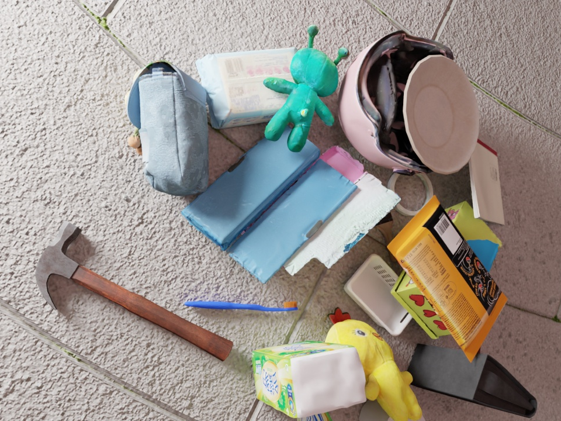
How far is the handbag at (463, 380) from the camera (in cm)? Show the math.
Opposite edges: (409, 365), (536, 401)
Physical span parallel to the image plane ≈ 22.4 cm
Apparent span = √((536 − 409)² + (401 − 365)²) = 132 px
Focal length ≈ 540 px
Distance from the camera = focal length × physical span ÷ apparent span = 540 × 22.4 ÷ 132 = 91.6 cm
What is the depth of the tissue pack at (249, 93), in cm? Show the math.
Opposite edges: (200, 78), (292, 78)
Physical span parallel to the image plane ≈ 15.1 cm
Apparent span = 292 − 200 = 92 px
Distance from the camera = focal length × physical span ÷ apparent span = 540 × 15.1 ÷ 92 = 88.6 cm
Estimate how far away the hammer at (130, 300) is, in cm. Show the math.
Opposite edges: (58, 231), (227, 357)
Physical span parallel to the image plane ≈ 30.7 cm
Apparent span = √((227 − 58)² + (357 − 231)²) = 211 px
Distance from the camera = focal length × physical span ÷ apparent span = 540 × 30.7 ÷ 211 = 78.6 cm
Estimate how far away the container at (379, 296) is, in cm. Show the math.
Opposite edges: (357, 269), (409, 323)
Physical span parallel to the image plane ≈ 12.8 cm
Apparent span = √((409 − 357)² + (323 − 269)²) = 75 px
Distance from the camera = focal length × physical span ÷ apparent span = 540 × 12.8 ÷ 75 = 92.2 cm
